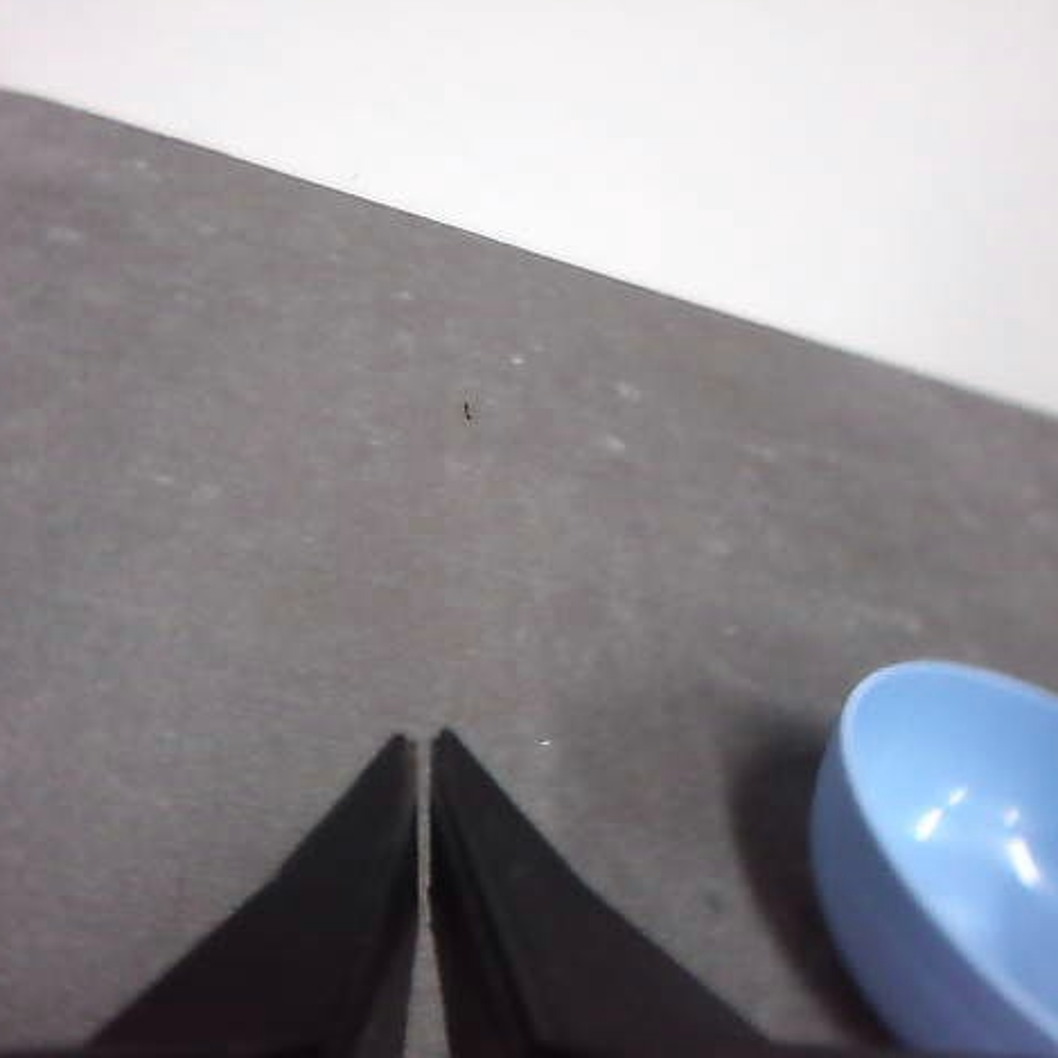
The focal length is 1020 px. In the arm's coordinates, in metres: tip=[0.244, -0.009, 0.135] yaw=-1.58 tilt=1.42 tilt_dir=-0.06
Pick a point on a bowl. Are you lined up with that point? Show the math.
Bowl: at (984, 858)
Where the gripper would land if lowered straight down: below the image
Error right in the image ≈ 0.206 m
Error up in the image ≈ 0.126 m
Image right, in the arm's axes = (cos(yaw), sin(yaw)) = (cos(-1.58), sin(-1.58)) = (-0.009, -1.000)
Image up, in the arm's axes = (-sin(yaw), cos(yaw)) = (1.000, -0.009)
Move = error right × image right + error up × image up = 0.206 × (-0.009, -1.000) + 0.126 × (1.000, -0.009) = (0.124, -0.207) m
Target = tip + move = (0.244, -0.009) + (0.124, -0.207) = (0.368, -0.216) m
Distance to move = √(0.124² + (-0.207)²) = 0.241 m
Lined up (within 0.02 m)? 0.241 ≥ 0.02, so no
